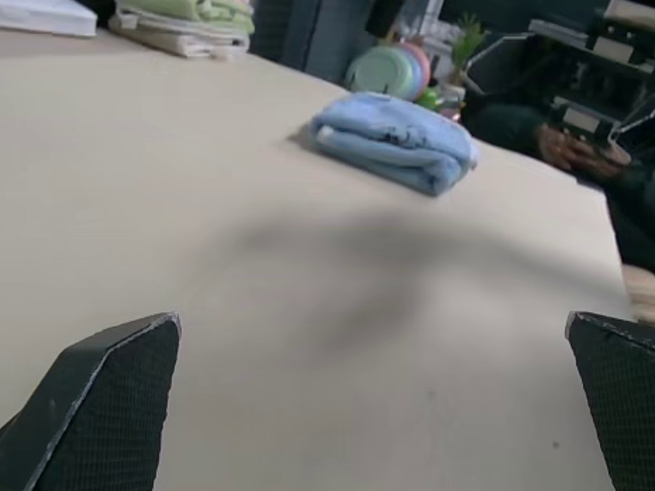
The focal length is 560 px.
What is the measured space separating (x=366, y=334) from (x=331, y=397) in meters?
0.054

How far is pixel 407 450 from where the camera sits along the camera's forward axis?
8.15 inches

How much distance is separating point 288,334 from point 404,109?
1.303ft

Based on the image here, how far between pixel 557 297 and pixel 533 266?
0.046 meters

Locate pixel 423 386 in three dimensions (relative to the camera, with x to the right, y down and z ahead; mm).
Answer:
(43, 63, 246)

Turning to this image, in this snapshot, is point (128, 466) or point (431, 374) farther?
point (431, 374)

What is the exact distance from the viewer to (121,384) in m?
0.076

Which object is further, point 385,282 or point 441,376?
point 385,282

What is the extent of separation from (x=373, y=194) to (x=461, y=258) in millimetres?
103

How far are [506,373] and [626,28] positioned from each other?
176mm

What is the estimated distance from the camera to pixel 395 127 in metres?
0.533

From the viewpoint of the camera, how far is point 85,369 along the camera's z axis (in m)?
0.071

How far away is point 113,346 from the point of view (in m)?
0.076

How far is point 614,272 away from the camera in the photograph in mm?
464

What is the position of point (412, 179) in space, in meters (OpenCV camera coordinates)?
(0.077, -0.060, 0.511)

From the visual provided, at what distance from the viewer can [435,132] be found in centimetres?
54.4

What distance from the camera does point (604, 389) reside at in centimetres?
8.8

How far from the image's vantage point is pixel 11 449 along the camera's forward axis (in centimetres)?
5.9

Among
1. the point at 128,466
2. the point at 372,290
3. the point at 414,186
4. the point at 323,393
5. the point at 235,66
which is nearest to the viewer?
the point at 128,466

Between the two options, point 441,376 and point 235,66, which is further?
point 235,66

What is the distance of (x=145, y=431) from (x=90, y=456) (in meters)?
0.018

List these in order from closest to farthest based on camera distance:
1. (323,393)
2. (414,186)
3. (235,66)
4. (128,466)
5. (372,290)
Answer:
(128,466) → (323,393) → (372,290) → (414,186) → (235,66)

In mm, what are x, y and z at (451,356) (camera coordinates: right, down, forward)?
(62, 56, 274)
